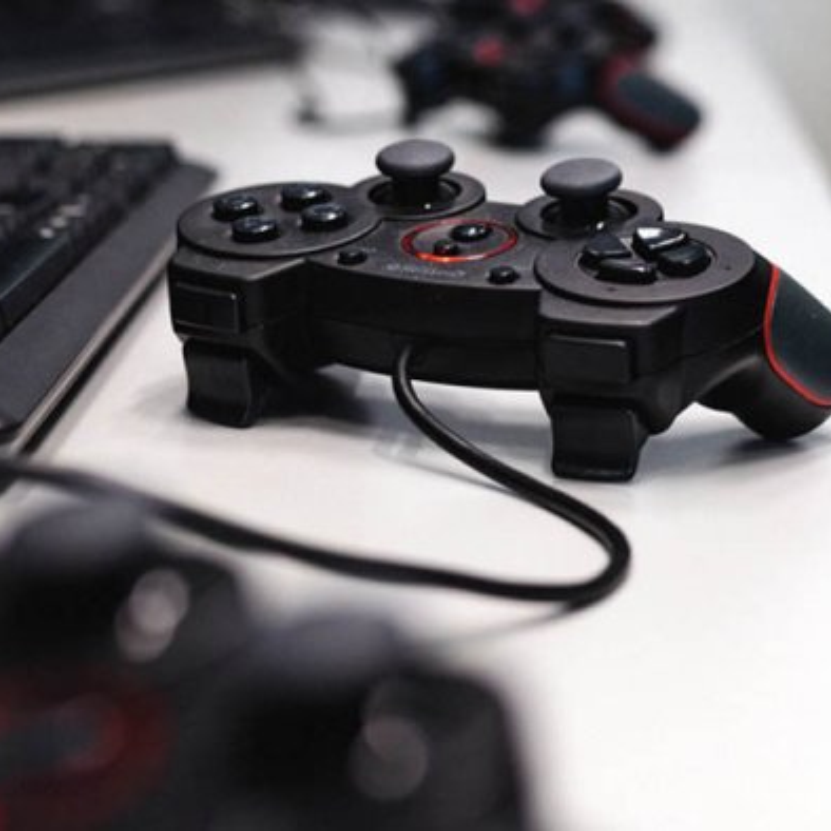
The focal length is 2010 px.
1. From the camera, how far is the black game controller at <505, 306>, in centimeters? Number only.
40.4
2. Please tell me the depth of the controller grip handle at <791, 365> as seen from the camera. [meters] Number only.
0.408
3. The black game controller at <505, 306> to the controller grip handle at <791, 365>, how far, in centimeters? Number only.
6.0
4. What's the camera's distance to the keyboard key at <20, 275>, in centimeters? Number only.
45.0
